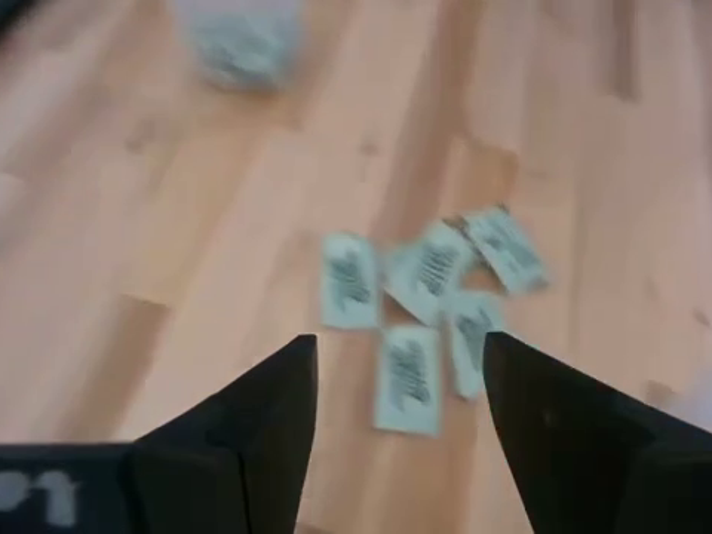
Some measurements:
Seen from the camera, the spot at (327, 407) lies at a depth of 249 mm.
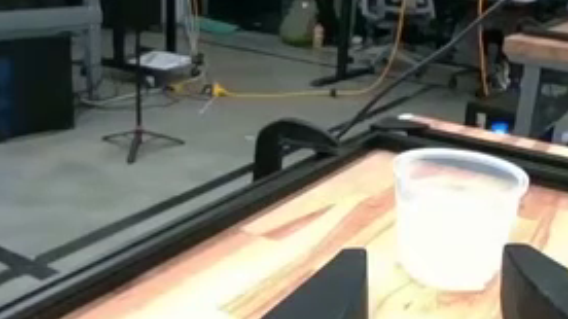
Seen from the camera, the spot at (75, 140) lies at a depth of 3363 mm.
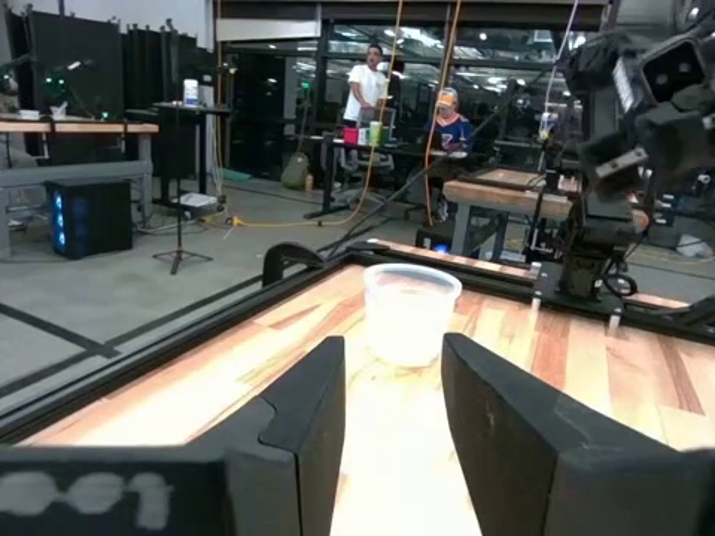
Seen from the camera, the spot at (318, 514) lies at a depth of 67 mm.
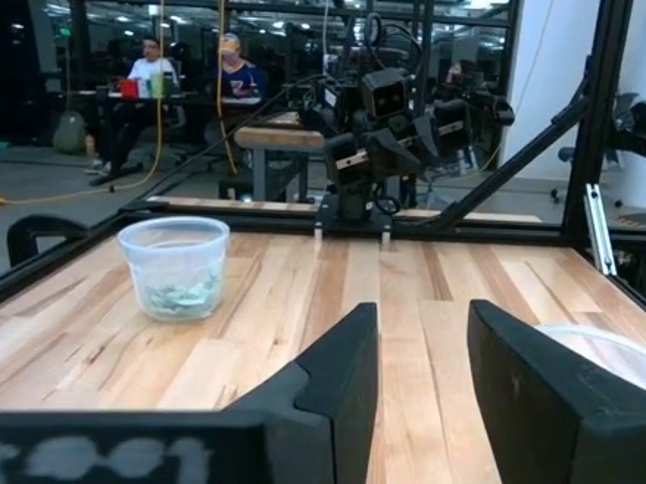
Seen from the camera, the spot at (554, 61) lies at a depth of 3314 mm.
